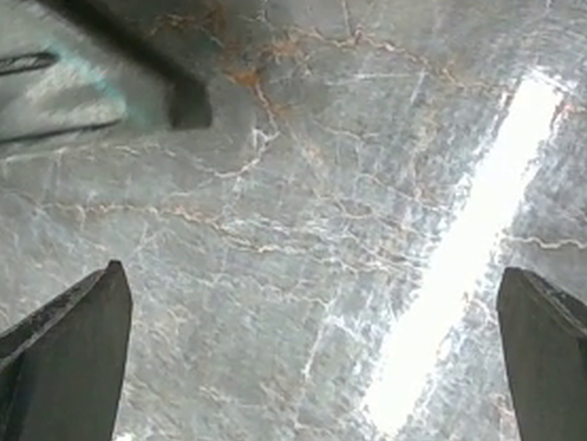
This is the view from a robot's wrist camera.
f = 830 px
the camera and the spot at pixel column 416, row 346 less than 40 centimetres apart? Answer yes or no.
Yes.
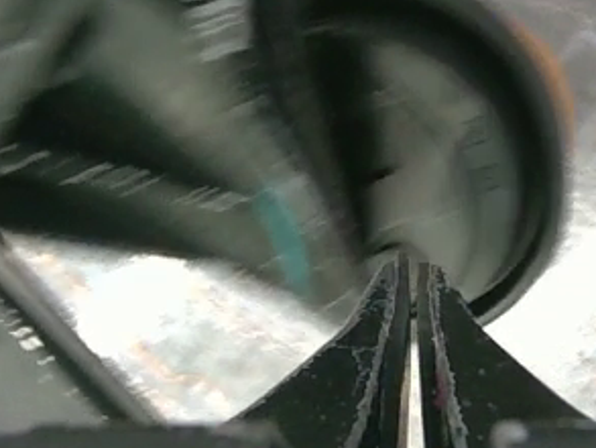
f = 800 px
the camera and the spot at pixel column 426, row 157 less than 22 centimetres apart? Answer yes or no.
Yes.
